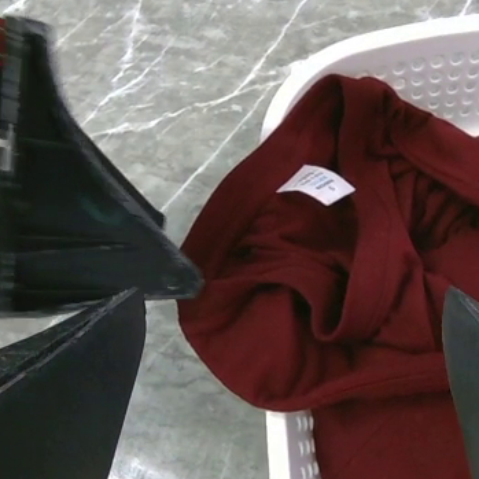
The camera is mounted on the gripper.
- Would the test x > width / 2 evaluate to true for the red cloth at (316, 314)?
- yes
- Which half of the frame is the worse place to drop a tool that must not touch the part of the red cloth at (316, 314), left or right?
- right
